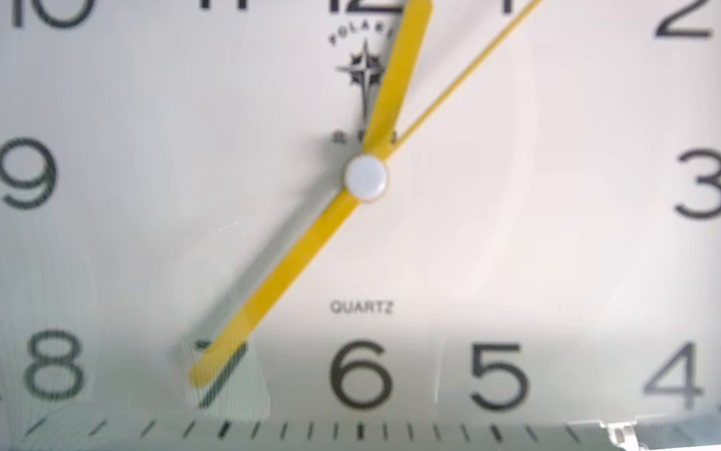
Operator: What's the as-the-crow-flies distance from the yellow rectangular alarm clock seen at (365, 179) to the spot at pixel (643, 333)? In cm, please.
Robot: 6.0 cm
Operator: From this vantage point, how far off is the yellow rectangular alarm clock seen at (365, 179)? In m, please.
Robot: Around 0.084 m.
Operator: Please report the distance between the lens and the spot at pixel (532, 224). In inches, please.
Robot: It's about 3.4 in away.
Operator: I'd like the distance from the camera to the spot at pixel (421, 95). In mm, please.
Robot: 85 mm from the camera.
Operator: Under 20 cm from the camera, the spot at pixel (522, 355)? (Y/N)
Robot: Y
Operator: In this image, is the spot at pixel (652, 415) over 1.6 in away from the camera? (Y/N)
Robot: Y
